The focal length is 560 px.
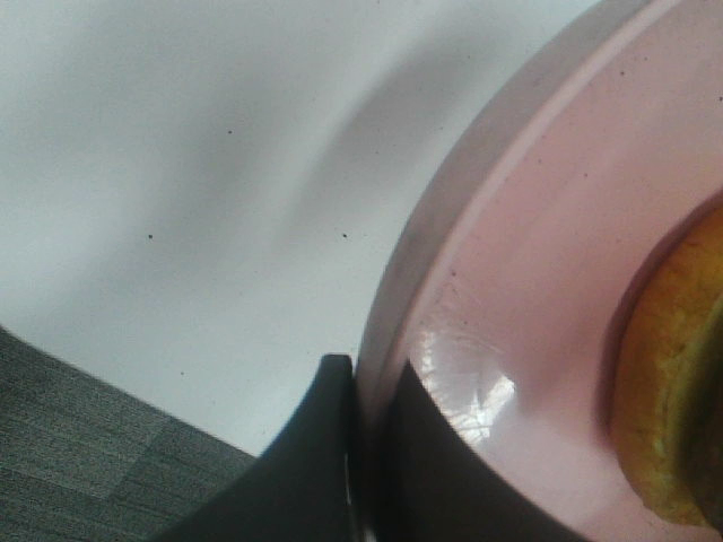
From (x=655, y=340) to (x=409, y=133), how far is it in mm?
134

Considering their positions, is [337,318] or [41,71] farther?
[337,318]

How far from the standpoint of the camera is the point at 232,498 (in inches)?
2.64

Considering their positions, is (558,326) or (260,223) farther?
(260,223)

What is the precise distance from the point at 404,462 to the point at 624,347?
0.077 meters

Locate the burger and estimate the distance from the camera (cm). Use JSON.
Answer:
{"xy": [678, 374], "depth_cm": 12.4}

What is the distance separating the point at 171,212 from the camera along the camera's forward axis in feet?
0.628

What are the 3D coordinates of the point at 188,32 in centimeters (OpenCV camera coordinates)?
(-5.4, -6.8, 17.8)

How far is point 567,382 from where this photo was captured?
12.9 centimetres

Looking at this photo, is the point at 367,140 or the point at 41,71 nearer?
the point at 41,71

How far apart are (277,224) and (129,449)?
84.9 cm

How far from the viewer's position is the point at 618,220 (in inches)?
4.60

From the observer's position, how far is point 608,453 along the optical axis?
0.449ft

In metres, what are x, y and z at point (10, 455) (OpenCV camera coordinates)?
(-0.509, 0.296, 0.825)

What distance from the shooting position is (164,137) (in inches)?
7.22

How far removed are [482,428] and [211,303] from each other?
11.9cm

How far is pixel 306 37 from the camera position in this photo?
19.8 centimetres

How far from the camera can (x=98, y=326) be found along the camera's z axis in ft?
0.625
